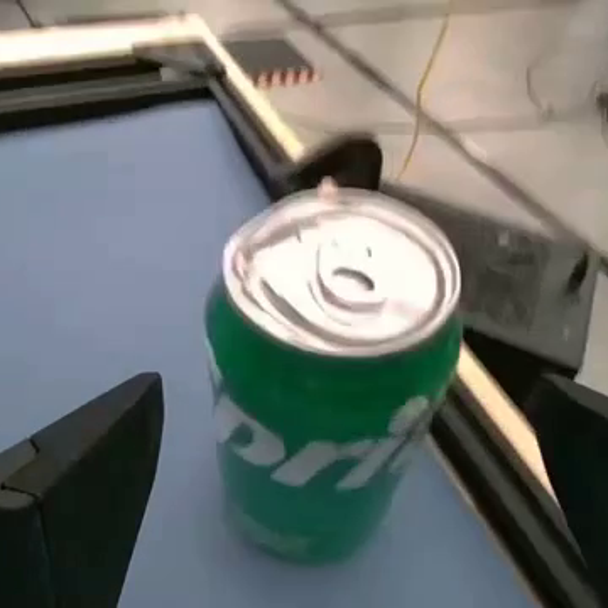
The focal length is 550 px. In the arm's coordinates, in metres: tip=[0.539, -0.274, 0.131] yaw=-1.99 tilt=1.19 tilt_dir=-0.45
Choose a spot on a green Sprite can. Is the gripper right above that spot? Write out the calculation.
Green Sprite can: at (333, 321)
Where the gripper would land: (313, 606)
Error right in the image ≈ -0.004 m
Error up in the image ≈ 0.015 m
Image right, in the arm's axes = (cos(yaw), sin(yaw)) = (cos(-1.99), sin(-1.99)) = (-0.407, -0.913)
Image up, in the arm's axes = (-sin(yaw), cos(yaw)) = (0.913, -0.407)
Move = error right × image right + error up × image up = -0.004 × (-0.407, -0.913) + 0.015 × (0.913, -0.407) = (0.015, -0.002) m
Goal = tip + move = (0.539, -0.274) + (0.015, -0.002) = (0.554, -0.276) m
Length of the move = √(0.015² + (-0.002)²) = 0.015 m
Lined up (within 0.02 m)? 0.015 < 0.02, so yes
